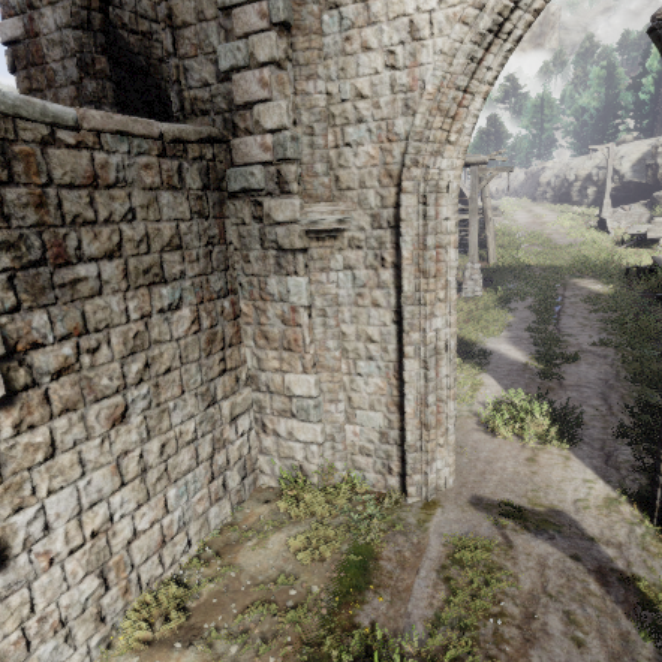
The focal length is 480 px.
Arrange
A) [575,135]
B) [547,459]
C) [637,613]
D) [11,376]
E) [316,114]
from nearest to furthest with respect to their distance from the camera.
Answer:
[11,376], [637,613], [316,114], [547,459], [575,135]

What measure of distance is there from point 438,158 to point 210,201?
3468 millimetres

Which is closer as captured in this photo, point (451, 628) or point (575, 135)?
point (451, 628)

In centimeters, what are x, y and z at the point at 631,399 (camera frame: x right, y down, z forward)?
(649, 149, 1007)

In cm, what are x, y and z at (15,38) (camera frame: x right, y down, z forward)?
(-568, -527, 912)

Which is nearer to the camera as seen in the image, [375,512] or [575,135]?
[375,512]

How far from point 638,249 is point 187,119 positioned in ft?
75.3

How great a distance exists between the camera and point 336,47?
6.99 meters

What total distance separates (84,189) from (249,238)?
8.78 ft

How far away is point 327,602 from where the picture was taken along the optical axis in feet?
21.0

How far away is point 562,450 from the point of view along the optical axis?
8.74 m

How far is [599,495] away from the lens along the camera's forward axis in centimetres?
749

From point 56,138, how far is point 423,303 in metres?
4.99

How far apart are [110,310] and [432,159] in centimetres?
464

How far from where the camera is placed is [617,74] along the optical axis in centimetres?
5421

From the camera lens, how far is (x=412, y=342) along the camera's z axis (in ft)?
23.9

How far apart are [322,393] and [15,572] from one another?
4709mm

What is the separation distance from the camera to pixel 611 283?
18.1 meters

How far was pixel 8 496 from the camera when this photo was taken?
5035 mm

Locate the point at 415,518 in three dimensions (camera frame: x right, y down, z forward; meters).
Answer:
(1.37, 3.04, 7.54)

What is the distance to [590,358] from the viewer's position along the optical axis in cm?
1208

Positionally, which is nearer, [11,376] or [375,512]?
[11,376]

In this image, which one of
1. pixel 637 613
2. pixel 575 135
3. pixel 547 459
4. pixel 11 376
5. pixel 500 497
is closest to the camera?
pixel 11 376
